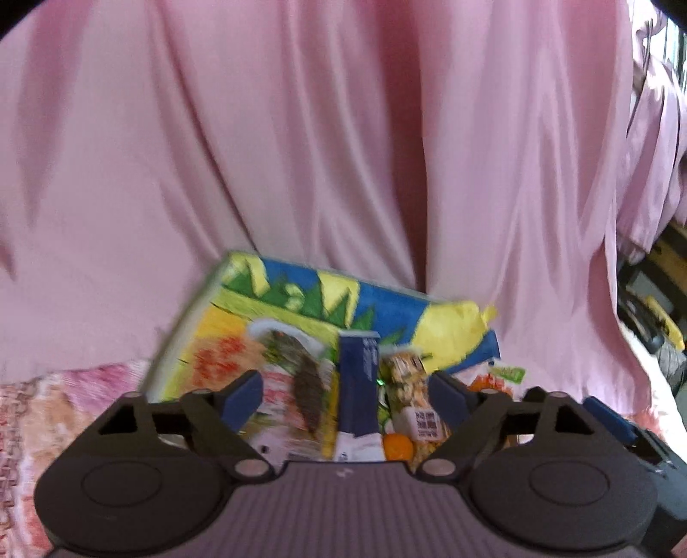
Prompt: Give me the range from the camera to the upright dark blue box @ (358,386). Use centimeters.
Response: 29.1 centimeters

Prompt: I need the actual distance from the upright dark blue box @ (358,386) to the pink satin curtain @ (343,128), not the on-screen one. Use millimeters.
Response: 269 millimeters

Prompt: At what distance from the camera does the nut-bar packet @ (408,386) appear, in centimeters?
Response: 29.8 centimeters

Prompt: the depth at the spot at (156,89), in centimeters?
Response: 24.4 centimeters

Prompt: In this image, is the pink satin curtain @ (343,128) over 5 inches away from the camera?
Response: Yes

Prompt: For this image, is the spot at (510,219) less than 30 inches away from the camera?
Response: Yes

